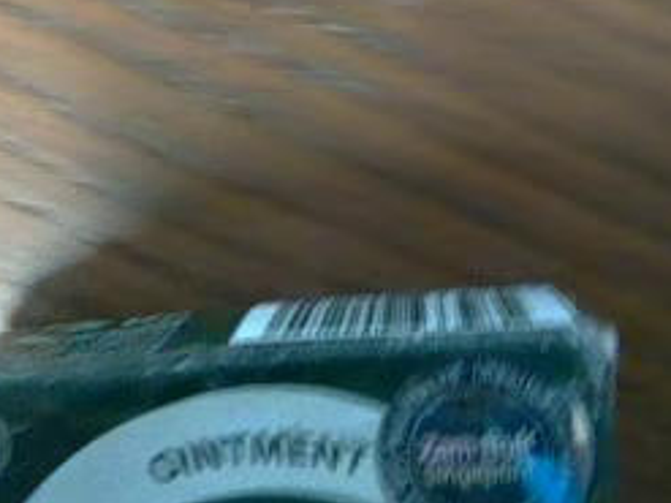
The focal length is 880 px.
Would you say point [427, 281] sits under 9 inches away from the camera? yes
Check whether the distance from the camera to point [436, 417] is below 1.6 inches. no
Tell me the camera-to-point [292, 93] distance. 3.8 inches
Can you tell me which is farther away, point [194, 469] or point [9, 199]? point [9, 199]
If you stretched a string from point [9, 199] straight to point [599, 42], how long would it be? 2.6 inches
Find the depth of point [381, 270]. 3.8 inches
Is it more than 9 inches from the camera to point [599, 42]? no
